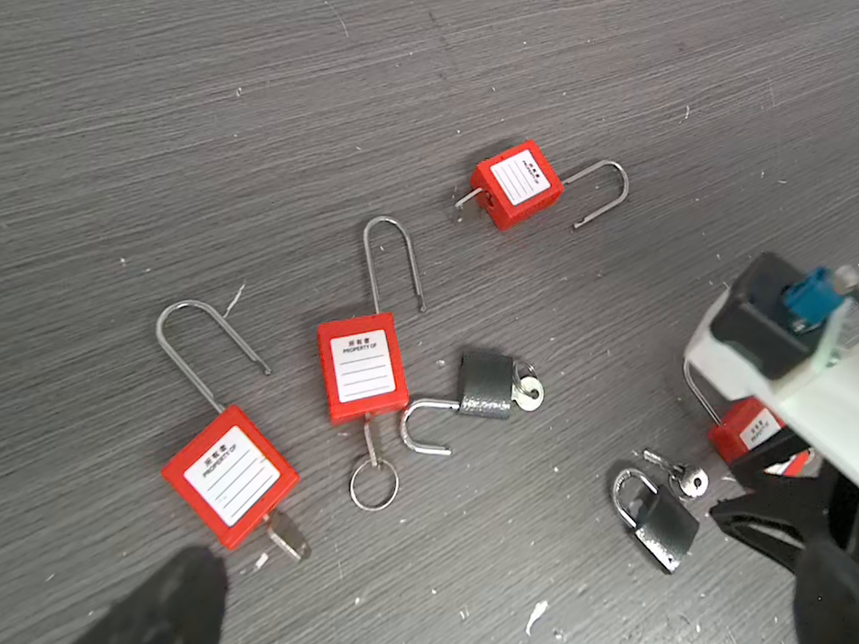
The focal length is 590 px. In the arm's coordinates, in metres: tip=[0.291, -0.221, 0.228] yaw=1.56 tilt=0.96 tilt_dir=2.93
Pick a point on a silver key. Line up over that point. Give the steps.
Silver key: at (691, 480)
Spot straight below the gripper: (370, 572)
Gap right in the picture ≈ 0.180 m
Gap up in the picture ≈ 0.044 m
Picture right, in the arm's axes = (cos(yaw), sin(yaw)) = (cos(1.56), sin(1.56)) = (0.011, 1.000)
Picture up, in the arm's axes = (-sin(yaw), cos(yaw)) = (-1.000, 0.011)
Move = gap right × picture right + gap up × picture up = 0.180 × (0.011, 1.000) + 0.044 × (-1.000, 0.011) = (-0.042, 0.180) m
Target = tip + move = (0.291, -0.221) + (-0.042, 0.180) = (0.249, -0.041) m
Distance to move = √((-0.042)² + 0.180²) = 0.185 m
Lined up before moving (within 0.02 m)? 0.185 ≥ 0.02, so no
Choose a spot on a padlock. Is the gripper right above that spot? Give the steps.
Padlock: at (662, 524)
Spot straight below the gripper: (370, 572)
Gap right in the picture ≈ 0.152 m
Gap up in the picture ≈ 0.021 m
Picture right, in the arm's axes = (cos(yaw), sin(yaw)) = (cos(1.56), sin(1.56)) = (0.011, 1.000)
Picture up, in the arm's axes = (-sin(yaw), cos(yaw)) = (-1.000, 0.011)
Move = gap right × picture right + gap up × picture up = 0.152 × (0.011, 1.000) + 0.021 × (-1.000, 0.011) = (-0.019, 0.152) m
Target = tip + move = (0.291, -0.221) + (-0.019, 0.152) = (0.272, -0.069) m
Distance to move = √((-0.019)² + 0.152²) = 0.153 m
Lined up (within 0.02 m)? 0.153 ≥ 0.02, so no
